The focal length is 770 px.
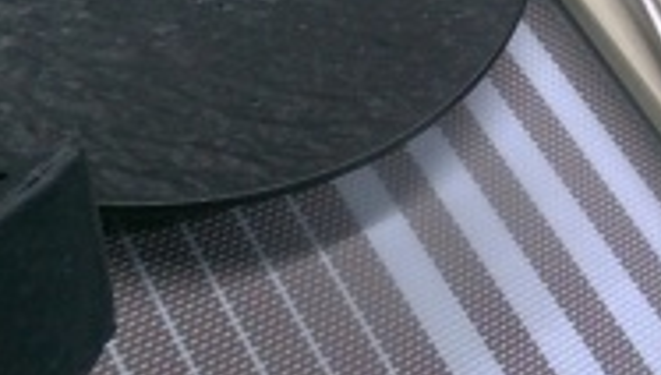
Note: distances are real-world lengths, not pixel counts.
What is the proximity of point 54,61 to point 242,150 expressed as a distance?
0.167 feet

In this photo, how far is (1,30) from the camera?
0.644 ft

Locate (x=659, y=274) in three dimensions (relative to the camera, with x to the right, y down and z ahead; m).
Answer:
(0.088, 0.023, 0.194)

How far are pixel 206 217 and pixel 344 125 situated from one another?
4.0cm

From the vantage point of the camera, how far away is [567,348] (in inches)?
7.14

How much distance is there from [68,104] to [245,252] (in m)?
0.051

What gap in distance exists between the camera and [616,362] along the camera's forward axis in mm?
181

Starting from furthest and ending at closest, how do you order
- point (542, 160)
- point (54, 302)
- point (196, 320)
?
point (542, 160)
point (196, 320)
point (54, 302)

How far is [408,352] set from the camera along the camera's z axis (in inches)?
6.98

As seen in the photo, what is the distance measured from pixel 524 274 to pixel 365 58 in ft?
0.222

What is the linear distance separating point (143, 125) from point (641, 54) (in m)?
0.146

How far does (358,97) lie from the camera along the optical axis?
0.189 meters

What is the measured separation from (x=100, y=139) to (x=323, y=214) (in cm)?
5.3

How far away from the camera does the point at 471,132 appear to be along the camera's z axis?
210mm

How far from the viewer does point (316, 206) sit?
7.63 inches

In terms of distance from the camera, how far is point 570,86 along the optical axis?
22.2cm

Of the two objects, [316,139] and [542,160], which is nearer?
[316,139]

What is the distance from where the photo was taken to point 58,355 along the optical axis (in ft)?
0.261

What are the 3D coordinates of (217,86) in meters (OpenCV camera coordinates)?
(-0.026, -0.024, 0.191)

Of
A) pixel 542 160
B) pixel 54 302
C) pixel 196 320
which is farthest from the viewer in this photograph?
pixel 542 160

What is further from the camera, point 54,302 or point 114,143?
point 114,143

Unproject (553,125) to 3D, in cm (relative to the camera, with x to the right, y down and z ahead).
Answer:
(6.4, -1.8, 21.5)

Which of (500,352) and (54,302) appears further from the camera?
(500,352)
